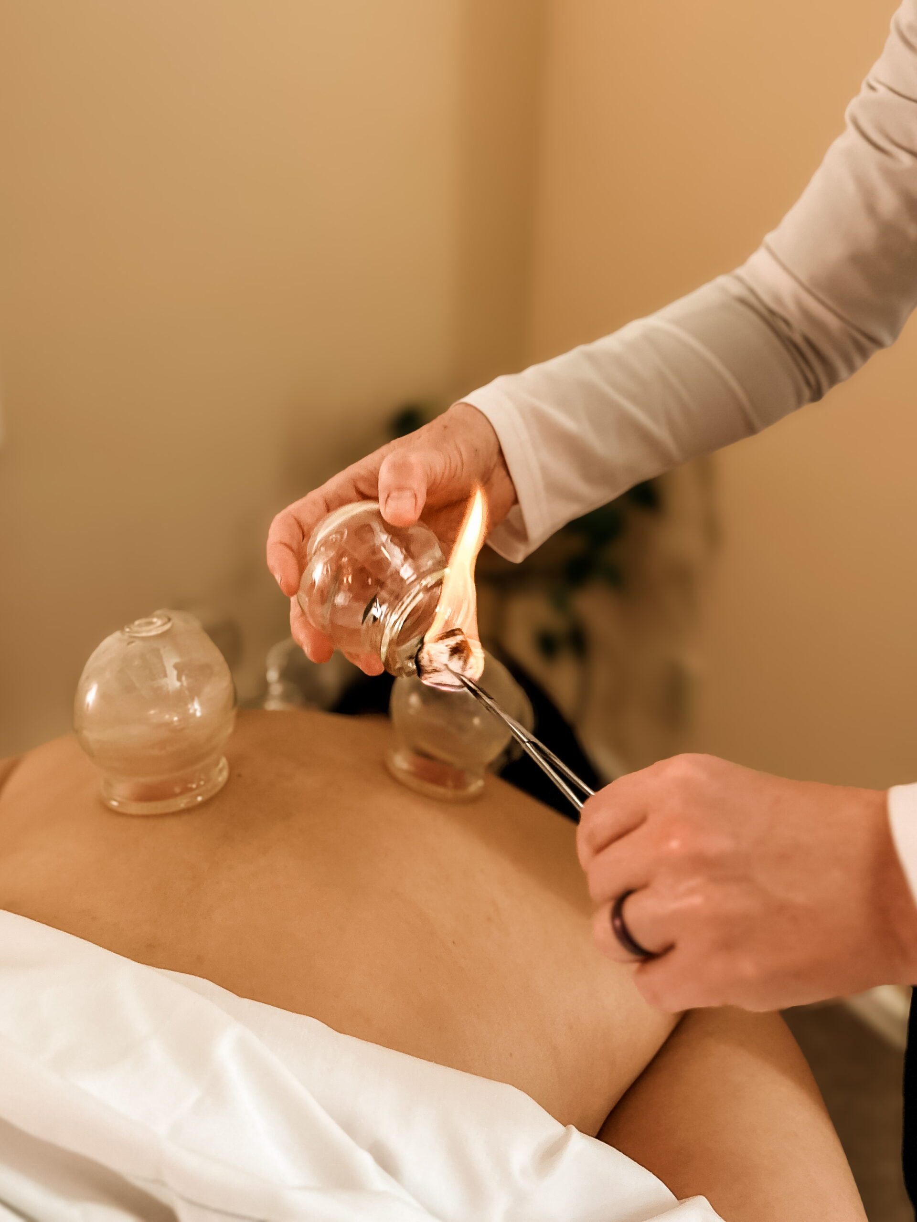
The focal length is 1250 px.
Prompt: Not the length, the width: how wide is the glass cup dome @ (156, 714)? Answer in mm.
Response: Around 74mm, I'd say.

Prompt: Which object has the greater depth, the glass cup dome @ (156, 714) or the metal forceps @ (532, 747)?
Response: The farther one is the glass cup dome.

